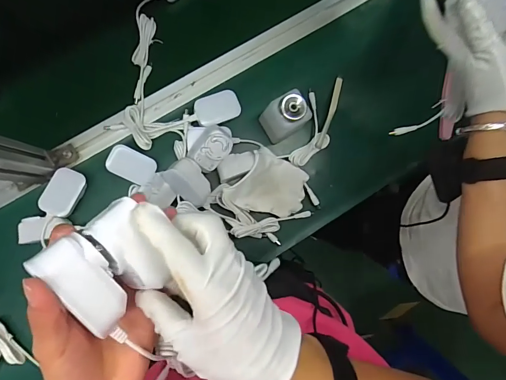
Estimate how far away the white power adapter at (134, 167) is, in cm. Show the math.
Edges: (109, 154), (154, 175)
Real size ~ 7.7 cm
Apparent size = sqrt((154 - 109)**2 + (175 - 154)**2) = 50 px
Focal length ~ 360 px
Depth = focal length * real size / apparent size = 360 * 7.7 / 50 = 55.4 cm
